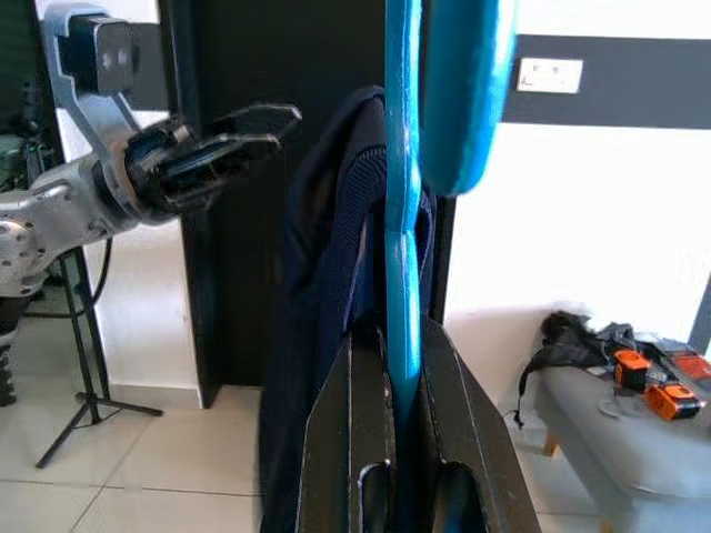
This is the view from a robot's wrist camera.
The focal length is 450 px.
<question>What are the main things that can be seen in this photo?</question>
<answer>A robot arm, a gripper holding a blue hanger-like object, dark clothing, a black door, a tripod stand, a wall switch plate, and a padded bench with a black bag and orange items on it.</answer>
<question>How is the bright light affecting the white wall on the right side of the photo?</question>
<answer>It looks washed out and overexposed.</answer>
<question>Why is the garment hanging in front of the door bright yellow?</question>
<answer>It isn't yellow; the garment is dark navy blue.</answer>
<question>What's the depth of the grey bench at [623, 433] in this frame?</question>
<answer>987 millimeters</answer>
